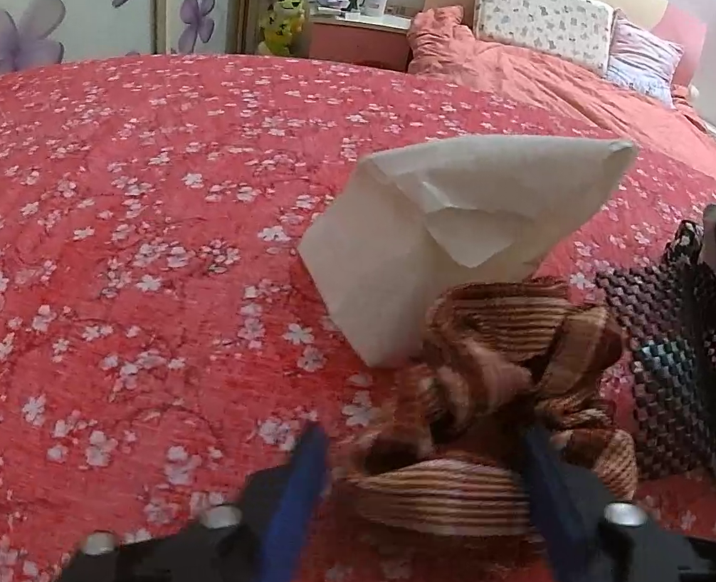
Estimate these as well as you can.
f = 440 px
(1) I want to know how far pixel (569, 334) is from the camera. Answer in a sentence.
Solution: That's 0.116 meters.
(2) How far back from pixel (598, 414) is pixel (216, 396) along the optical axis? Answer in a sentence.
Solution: The gap is 0.020 meters.
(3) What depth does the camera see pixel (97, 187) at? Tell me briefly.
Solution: Roughly 0.200 meters.
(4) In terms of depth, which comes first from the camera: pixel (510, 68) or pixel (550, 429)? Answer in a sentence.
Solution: Pixel (550, 429) is closest.
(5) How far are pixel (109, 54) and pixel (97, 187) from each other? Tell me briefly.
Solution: ~1.134 meters
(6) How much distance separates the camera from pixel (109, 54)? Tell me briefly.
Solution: Approximately 0.958 meters.
